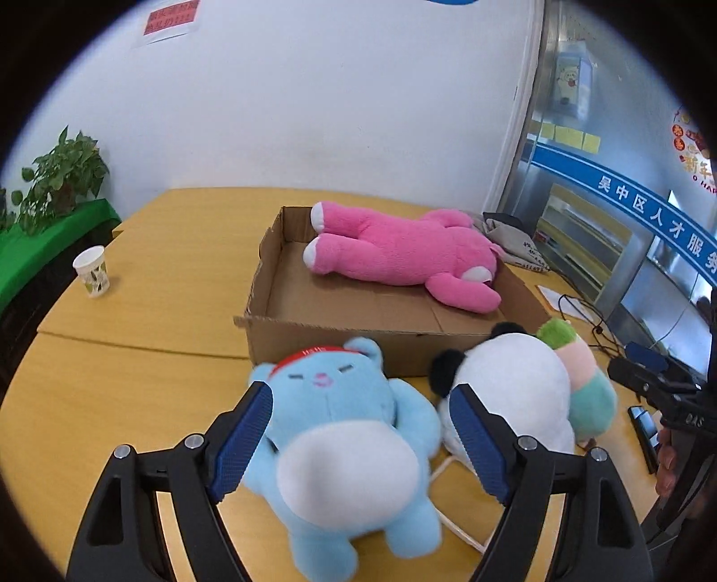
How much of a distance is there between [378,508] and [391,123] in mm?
1010

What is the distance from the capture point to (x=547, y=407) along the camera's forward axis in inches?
7.65

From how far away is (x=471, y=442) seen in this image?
8.5 centimetres

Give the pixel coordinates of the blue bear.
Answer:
(341, 430)

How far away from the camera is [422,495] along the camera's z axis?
167 millimetres

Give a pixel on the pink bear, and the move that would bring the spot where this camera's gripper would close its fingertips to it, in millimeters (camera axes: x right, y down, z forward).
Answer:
(395, 255), offset (57, -121, 306)

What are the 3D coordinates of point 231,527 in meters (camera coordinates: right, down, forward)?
(-0.112, 0.190, 0.163)

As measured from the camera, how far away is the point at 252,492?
0.641ft

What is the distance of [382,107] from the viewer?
2.450 ft

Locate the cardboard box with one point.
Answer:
(265, 269)

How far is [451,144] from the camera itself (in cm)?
85.5

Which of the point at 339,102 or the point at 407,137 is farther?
the point at 407,137

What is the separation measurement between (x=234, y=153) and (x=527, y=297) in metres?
0.961

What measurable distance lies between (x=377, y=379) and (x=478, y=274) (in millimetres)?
331

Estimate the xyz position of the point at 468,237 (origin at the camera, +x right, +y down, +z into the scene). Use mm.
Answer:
(202, -135, 474)

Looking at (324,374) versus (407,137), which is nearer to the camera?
(324,374)

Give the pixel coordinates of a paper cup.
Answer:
(92, 271)

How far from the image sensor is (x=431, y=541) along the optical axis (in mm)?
146

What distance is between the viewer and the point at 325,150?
824 mm

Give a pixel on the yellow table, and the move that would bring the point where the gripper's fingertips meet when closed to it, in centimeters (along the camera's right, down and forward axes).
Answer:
(148, 287), offset (-36.3, -7.3, 23.9)

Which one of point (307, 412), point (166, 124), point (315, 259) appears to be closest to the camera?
point (307, 412)

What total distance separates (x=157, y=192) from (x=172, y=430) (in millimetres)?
988
